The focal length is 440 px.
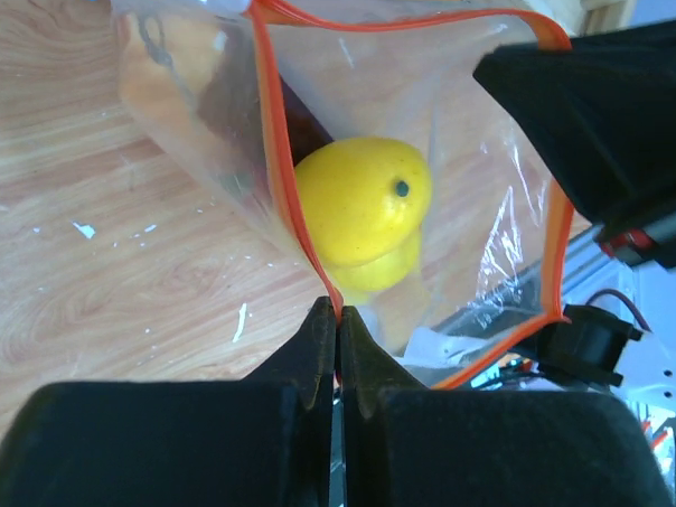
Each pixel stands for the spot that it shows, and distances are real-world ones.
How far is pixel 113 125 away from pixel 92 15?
7.0cm

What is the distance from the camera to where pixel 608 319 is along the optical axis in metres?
0.420

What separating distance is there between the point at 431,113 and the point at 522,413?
43.9 centimetres

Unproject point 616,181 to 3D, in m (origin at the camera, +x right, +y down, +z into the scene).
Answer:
(0.102, -0.026, 0.158)

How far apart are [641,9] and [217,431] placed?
71.8 centimetres

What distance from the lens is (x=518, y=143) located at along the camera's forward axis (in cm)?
51.0

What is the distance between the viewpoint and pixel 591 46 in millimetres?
150

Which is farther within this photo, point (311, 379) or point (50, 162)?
point (50, 162)

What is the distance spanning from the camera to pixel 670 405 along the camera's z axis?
0.371 metres

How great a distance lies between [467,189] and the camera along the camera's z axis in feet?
1.577

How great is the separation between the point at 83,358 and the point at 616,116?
1.144 feet

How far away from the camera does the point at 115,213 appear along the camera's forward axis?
30.9 cm

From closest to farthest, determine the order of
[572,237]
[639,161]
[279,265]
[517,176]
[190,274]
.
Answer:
[639,161] → [190,274] → [279,265] → [517,176] → [572,237]

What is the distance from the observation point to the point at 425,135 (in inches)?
17.27

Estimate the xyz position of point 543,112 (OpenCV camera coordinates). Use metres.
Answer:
(0.079, -0.054, 0.167)

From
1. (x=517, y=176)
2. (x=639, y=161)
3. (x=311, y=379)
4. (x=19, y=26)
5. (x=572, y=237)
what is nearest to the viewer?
(x=311, y=379)

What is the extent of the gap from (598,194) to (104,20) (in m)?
0.310

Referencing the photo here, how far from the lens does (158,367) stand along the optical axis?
1.126ft

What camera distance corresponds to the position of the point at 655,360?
0.389m

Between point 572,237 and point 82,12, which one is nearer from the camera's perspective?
point 82,12

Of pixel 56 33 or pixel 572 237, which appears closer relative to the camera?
pixel 56 33

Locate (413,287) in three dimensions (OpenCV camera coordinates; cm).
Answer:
(8.0, 3.6, 46.3)

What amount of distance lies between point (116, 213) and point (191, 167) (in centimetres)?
6.2
